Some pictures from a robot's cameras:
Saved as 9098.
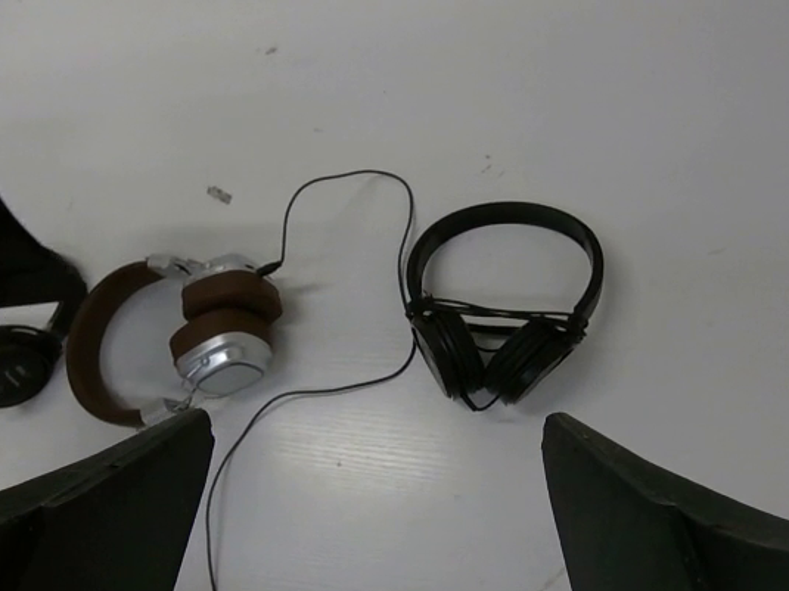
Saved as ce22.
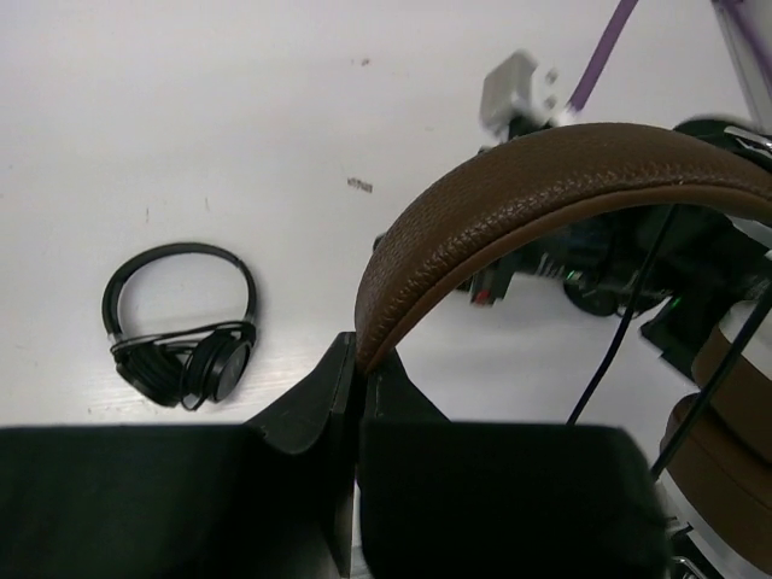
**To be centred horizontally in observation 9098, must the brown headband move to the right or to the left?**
right

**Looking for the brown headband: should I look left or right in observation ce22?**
right

